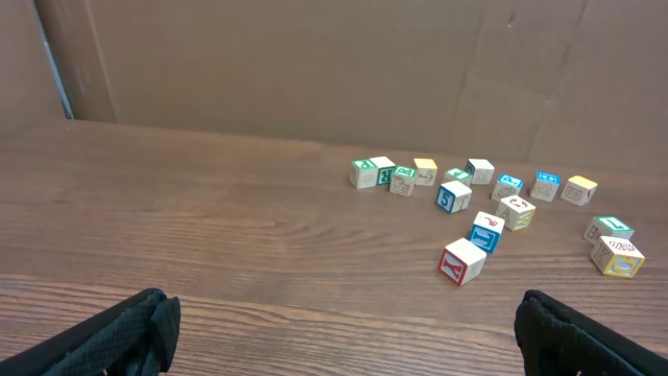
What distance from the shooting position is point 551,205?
48.5 centimetres

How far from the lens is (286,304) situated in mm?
303

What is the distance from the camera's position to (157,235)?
0.37m

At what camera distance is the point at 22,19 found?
592 millimetres

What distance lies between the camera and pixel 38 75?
0.63 metres

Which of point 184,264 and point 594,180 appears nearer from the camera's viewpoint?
point 184,264

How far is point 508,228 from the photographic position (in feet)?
1.40

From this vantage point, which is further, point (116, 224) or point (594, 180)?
point (594, 180)

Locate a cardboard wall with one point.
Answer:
(314,63)

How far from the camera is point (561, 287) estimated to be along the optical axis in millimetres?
343

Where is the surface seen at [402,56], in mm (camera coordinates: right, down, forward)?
(109, -215, 551)

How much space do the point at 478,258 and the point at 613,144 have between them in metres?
0.46

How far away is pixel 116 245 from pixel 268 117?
1.182ft

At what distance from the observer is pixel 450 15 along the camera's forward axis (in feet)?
1.69

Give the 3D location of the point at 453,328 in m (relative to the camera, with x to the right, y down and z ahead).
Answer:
(0.103, 0.121, 0.293)

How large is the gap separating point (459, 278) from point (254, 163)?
344 mm

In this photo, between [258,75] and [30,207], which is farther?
[258,75]

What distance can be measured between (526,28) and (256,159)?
464mm
